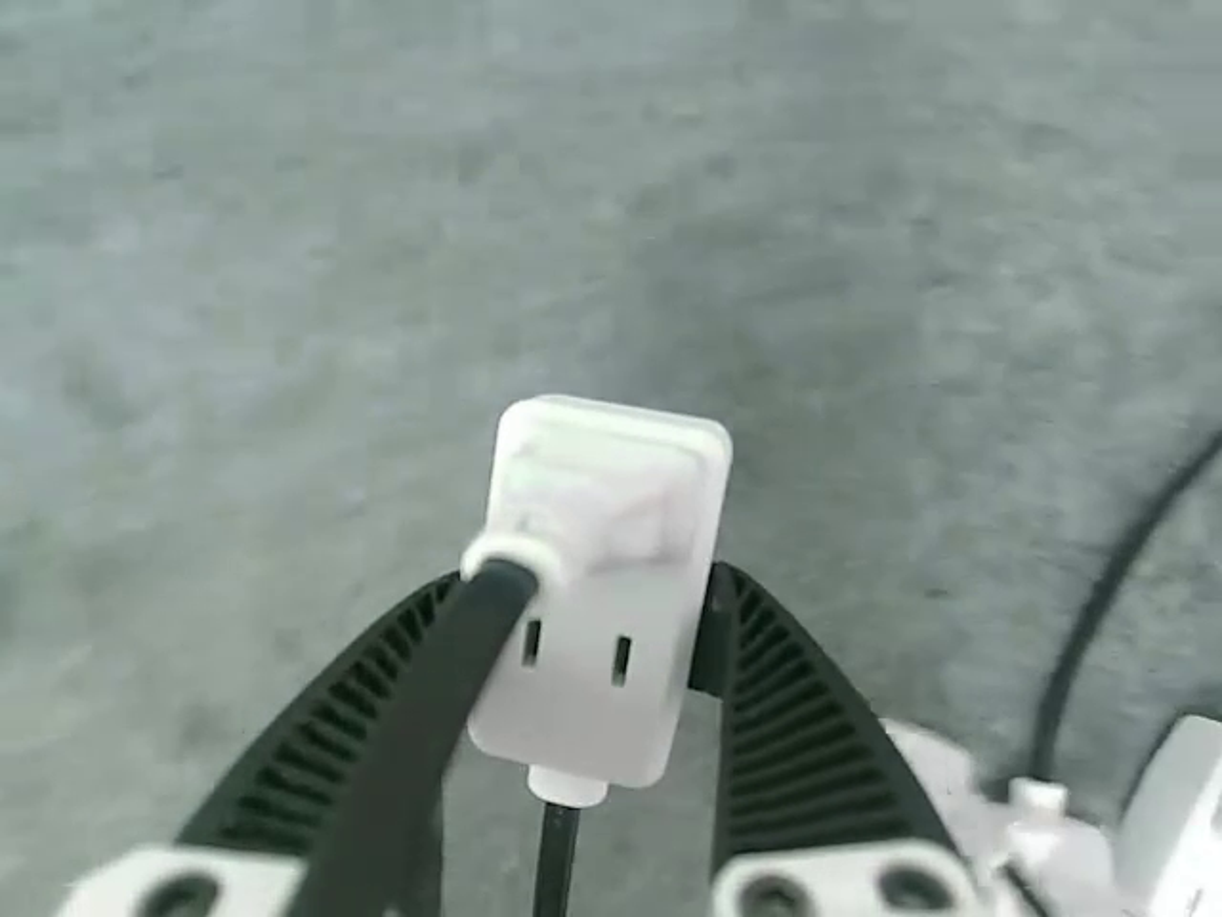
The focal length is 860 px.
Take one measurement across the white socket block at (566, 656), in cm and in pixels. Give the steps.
True size ≈ 6.2 cm
Edges: (538, 796), (617, 406)
Apparent size = √((617 - 538)² + (796 - 406)²) = 398 px
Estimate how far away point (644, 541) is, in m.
0.118
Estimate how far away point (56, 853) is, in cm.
19.0
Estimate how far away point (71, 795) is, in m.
0.191
